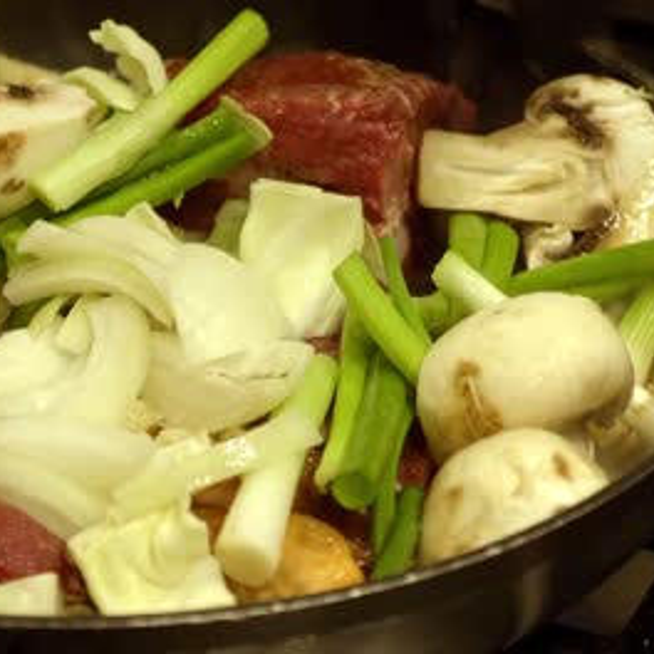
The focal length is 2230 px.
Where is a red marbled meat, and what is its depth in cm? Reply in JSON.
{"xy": [343, 127], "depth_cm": 46.9}
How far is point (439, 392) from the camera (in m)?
0.409
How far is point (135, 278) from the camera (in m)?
0.432
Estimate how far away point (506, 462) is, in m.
0.388
